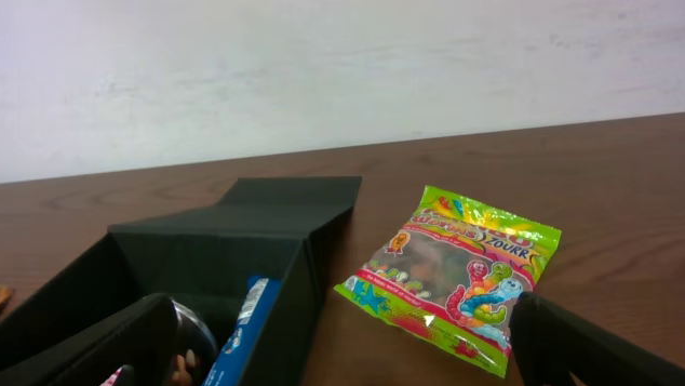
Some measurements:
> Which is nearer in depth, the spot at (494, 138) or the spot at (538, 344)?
The spot at (538, 344).
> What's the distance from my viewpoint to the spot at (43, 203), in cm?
About 57.5 centimetres.
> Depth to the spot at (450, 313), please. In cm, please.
About 26.6 centimetres.
